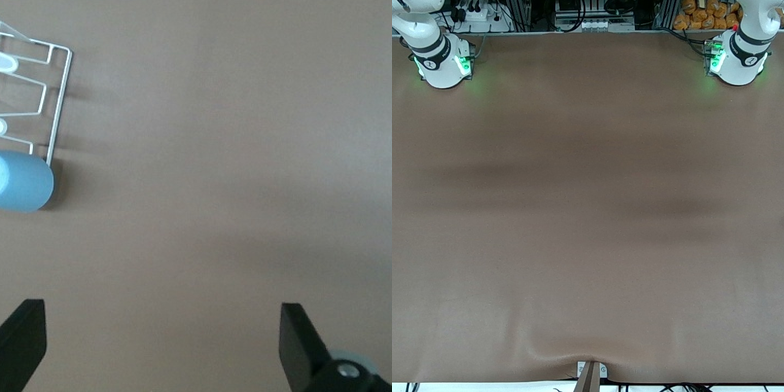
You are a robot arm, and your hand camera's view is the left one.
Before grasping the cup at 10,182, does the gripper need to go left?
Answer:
yes
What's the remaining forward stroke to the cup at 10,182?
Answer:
27.5 centimeters
